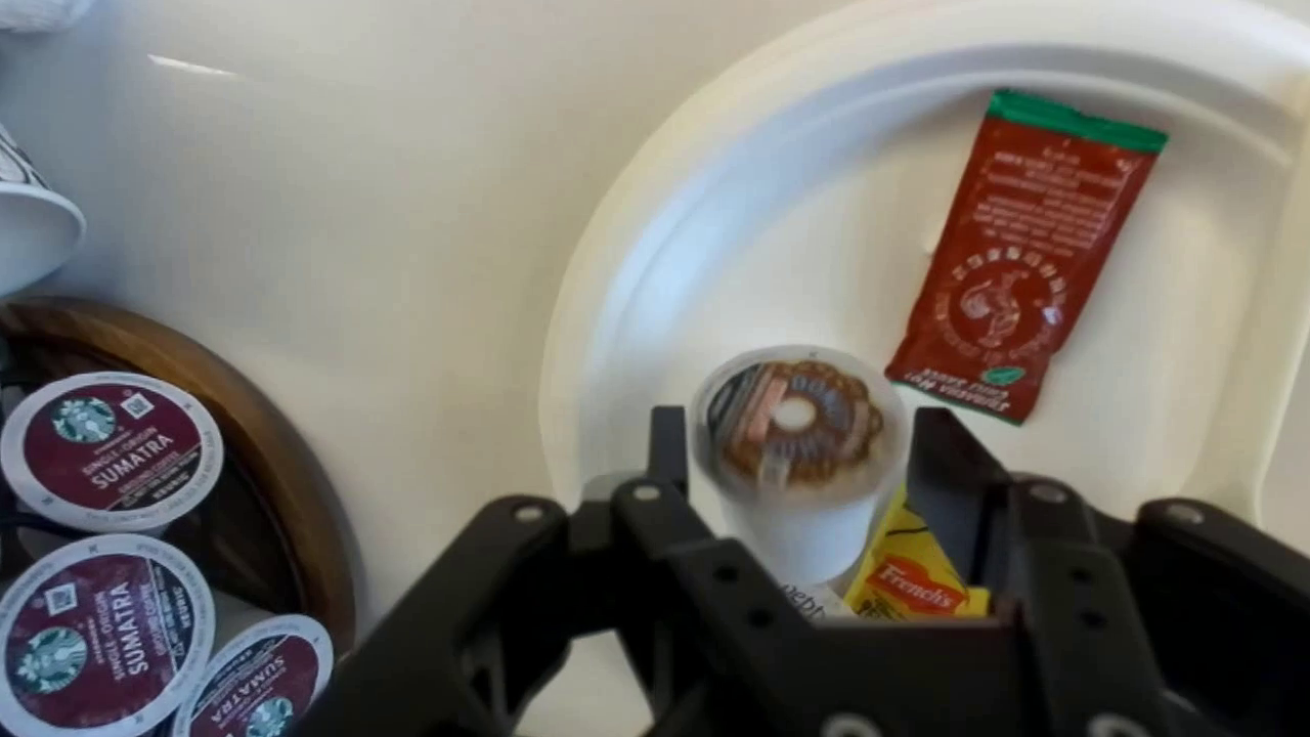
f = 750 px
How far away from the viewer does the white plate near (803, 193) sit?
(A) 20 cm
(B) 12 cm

A

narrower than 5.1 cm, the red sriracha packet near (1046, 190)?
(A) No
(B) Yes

B

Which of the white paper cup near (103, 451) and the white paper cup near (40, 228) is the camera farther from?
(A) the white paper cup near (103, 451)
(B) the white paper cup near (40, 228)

B

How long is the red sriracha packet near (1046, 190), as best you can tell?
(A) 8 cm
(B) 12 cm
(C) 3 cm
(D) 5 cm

A

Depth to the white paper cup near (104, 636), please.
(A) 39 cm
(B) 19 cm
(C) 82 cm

B

